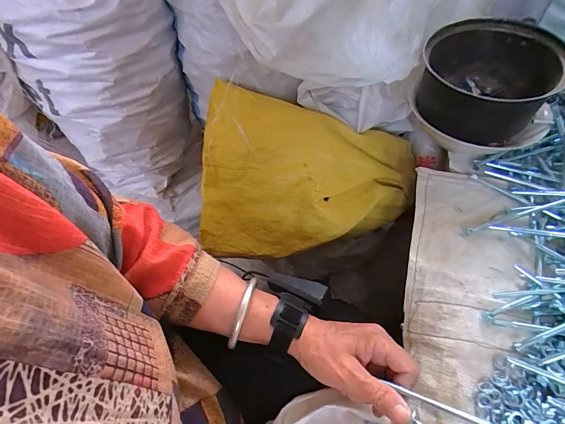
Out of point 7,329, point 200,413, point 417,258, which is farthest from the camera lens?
point 417,258

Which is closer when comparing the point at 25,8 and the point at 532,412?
the point at 532,412

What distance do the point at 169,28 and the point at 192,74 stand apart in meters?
0.075

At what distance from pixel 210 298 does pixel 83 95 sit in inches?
16.48

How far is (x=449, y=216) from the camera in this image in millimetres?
420

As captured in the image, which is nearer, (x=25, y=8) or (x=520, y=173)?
(x=25, y=8)

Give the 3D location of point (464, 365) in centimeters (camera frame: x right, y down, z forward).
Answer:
(19.0, 16.0, 32.0)

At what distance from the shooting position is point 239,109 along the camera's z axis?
0.479 meters

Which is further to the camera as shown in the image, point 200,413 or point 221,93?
point 221,93

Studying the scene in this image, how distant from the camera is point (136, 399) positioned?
20.9cm

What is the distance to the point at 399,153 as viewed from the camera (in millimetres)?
602

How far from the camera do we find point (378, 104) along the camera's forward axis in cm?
58.0

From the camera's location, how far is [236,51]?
48.1 centimetres

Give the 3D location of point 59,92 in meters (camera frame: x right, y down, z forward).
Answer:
(-0.362, -0.194, 0.497)

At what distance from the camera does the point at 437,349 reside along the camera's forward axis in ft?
1.086

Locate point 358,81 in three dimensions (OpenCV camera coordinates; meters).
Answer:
(0.128, -0.221, 0.517)

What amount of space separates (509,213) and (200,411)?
0.448m

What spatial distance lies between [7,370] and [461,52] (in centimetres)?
65.8

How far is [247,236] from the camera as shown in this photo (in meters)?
0.529

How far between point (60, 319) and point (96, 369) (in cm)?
4.0

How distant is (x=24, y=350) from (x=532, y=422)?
40.6 centimetres

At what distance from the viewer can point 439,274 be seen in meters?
0.368

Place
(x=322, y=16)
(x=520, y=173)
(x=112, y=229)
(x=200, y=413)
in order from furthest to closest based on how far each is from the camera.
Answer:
(x=322, y=16) → (x=520, y=173) → (x=200, y=413) → (x=112, y=229)
